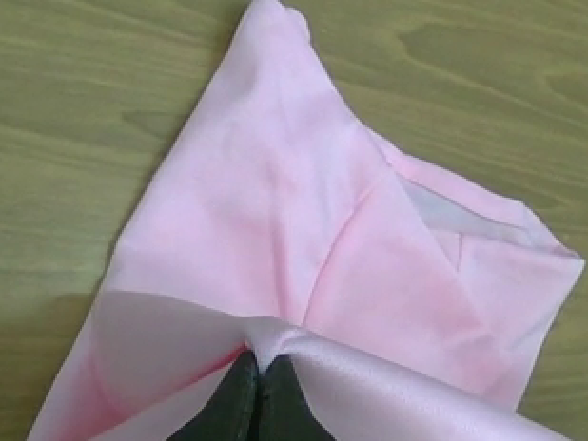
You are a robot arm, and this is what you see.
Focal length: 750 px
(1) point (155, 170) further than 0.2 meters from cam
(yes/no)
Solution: yes
